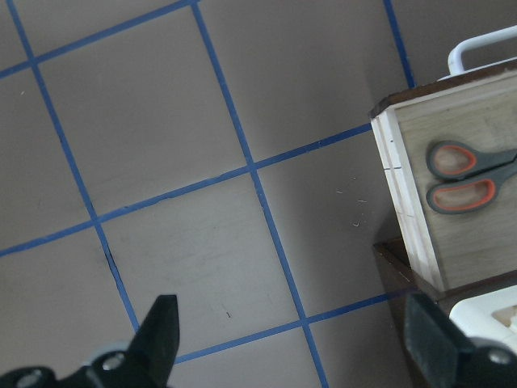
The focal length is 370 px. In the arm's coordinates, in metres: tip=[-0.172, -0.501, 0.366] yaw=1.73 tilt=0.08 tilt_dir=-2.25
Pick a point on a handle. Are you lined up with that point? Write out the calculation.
Handle: at (471, 194)
Spot straight below the gripper: (283, 222)
Offset right in the image ~ 0.197 m
Offset up in the image ~ 0.044 m
Image right, in the arm's axes = (cos(yaw), sin(yaw)) = (cos(1.73), sin(1.73)) = (-0.159, 0.987)
Image up, in the arm's axes = (-sin(yaw), cos(yaw)) = (-0.987, -0.159)
Move = offset right * image right + offset up * image up = 0.197 * (-0.159, 0.987) + 0.044 * (-0.987, -0.159) = (-0.075, 0.187) m
New position = tip + move = (-0.172, -0.501) + (-0.075, 0.187) = (-0.247, -0.314) m
Distance to move = sqrt((-0.075)**2 + 0.187**2) = 0.201 m
Lined up (within 0.02 m)? 0.201 >= 0.02, so no
